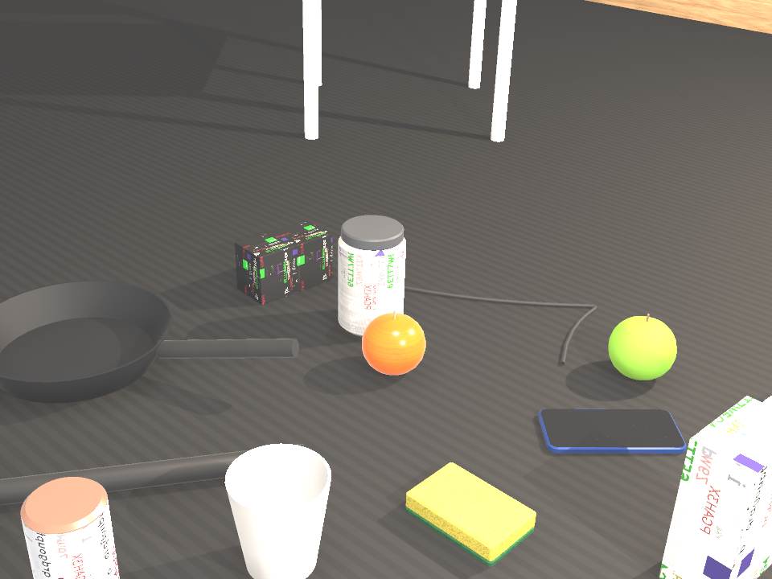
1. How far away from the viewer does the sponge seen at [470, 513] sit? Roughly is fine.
Approximately 879 millimeters.
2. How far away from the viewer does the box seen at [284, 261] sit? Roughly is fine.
Approximately 1267 millimeters.
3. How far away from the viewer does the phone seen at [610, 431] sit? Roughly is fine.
Approximately 1025 millimeters.
